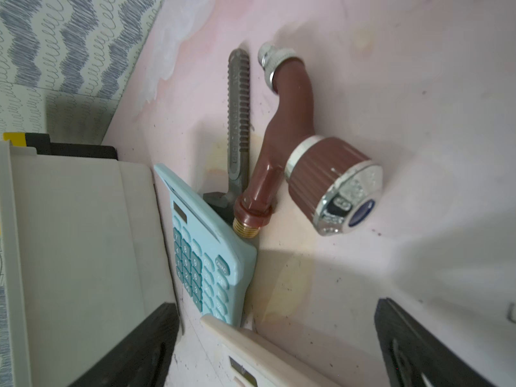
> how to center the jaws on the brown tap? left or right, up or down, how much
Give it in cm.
2.3 cm right and 5.4 cm up
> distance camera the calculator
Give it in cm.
17.7 cm
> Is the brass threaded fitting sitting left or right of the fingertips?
left
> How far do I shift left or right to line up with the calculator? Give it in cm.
5.1 cm left
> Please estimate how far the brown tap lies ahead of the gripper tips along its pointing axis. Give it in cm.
1.5 cm
